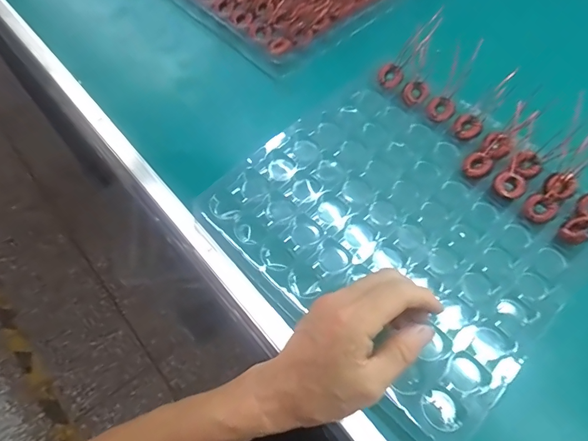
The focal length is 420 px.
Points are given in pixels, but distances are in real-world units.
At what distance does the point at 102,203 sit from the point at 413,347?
1.130 metres

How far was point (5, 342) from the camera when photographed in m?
0.998

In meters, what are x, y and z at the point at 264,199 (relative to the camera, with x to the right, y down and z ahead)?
(-0.027, -0.019, 0.380)

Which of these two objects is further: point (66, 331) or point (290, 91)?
point (66, 331)

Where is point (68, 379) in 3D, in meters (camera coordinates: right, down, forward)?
(-0.531, 0.374, 0.981)

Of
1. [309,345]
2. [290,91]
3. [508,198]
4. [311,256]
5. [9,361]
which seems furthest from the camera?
[9,361]

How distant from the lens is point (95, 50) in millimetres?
498

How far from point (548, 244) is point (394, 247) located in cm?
14.0

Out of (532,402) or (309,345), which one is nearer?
(309,345)

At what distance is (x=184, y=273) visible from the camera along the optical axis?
2.671 ft

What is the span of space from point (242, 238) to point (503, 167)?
25.6cm

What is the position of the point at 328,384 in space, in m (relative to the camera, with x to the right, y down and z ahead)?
(0.022, 0.102, 0.261)

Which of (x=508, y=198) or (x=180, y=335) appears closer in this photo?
(x=508, y=198)

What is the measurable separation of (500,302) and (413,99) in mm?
227

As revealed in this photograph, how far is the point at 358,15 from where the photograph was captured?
0.512 metres

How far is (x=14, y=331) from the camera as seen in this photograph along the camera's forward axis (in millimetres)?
1010

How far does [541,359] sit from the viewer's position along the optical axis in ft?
1.347

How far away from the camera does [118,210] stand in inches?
46.15

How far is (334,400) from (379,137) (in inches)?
10.82

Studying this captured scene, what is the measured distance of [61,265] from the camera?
1106mm

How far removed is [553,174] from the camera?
0.393 m

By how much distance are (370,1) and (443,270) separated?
14.09 inches

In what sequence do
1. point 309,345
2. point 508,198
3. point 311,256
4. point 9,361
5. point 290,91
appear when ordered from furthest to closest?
point 9,361 → point 290,91 → point 508,198 → point 311,256 → point 309,345
